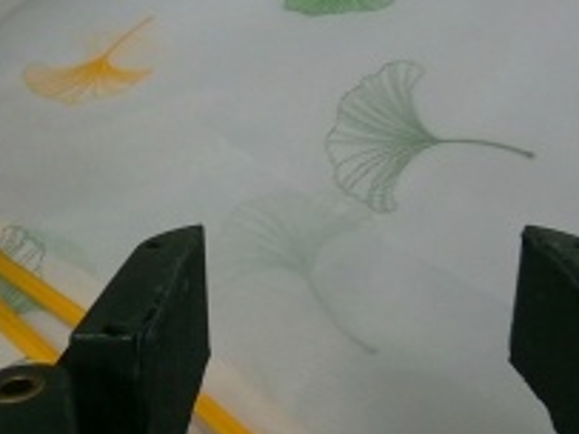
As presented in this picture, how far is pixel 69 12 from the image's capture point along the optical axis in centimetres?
26.1

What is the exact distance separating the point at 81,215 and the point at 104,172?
0.057 ft

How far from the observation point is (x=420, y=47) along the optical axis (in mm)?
221

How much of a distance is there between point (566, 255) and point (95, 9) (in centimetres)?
22.9

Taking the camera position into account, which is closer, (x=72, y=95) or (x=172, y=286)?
(x=172, y=286)

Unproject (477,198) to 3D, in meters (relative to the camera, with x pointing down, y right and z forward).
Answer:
(-0.005, 0.055, 0.178)

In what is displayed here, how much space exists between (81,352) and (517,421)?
0.10 metres

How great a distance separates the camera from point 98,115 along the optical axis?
22.0cm

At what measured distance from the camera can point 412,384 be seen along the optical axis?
5.73 inches

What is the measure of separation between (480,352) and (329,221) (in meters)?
0.06

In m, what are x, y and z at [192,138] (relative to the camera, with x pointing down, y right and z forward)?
(-0.026, -0.032, 0.207)

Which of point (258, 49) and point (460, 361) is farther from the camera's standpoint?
point (258, 49)

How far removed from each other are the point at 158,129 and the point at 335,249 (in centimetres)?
7.9

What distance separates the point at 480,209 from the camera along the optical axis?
175mm

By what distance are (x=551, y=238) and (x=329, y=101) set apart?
129mm

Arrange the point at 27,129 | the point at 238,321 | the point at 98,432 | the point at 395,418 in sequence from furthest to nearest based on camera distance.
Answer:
the point at 27,129 > the point at 238,321 > the point at 395,418 > the point at 98,432

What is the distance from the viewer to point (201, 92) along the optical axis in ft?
0.72

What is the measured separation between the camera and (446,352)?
0.490ft

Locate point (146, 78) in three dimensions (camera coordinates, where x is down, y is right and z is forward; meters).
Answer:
(-0.050, -0.052, 0.229)

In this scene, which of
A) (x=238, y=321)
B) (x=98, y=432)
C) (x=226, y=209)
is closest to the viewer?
(x=98, y=432)

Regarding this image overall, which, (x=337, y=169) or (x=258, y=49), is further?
(x=258, y=49)

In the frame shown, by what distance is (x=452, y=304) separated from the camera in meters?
0.16

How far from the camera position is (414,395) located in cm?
14.4
